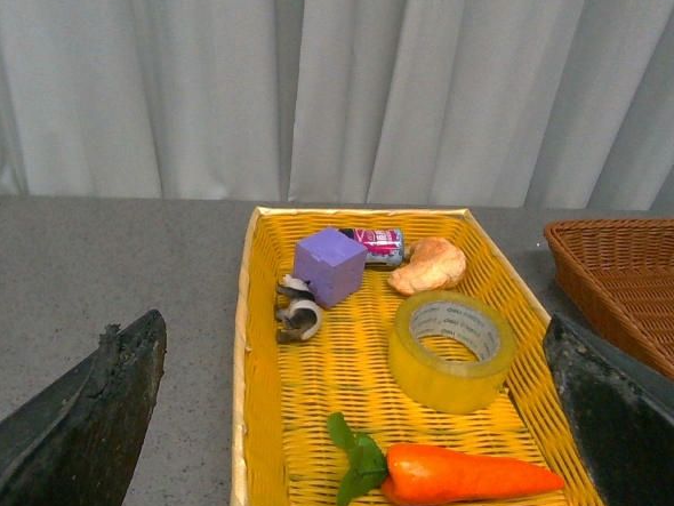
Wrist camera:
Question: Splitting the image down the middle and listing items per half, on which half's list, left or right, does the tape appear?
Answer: Right.

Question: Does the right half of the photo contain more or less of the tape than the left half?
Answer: More.

